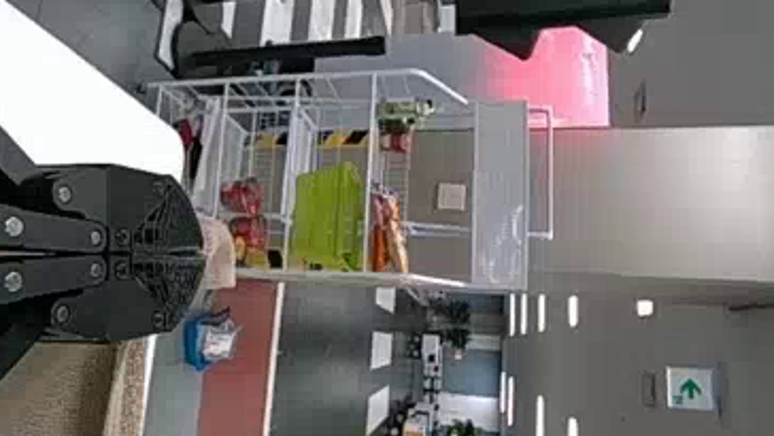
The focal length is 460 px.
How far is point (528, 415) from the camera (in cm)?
926.1
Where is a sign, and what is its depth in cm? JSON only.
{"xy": [690, 379], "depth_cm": 261.9}
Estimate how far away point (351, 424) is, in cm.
562.8
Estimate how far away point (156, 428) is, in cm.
199.0
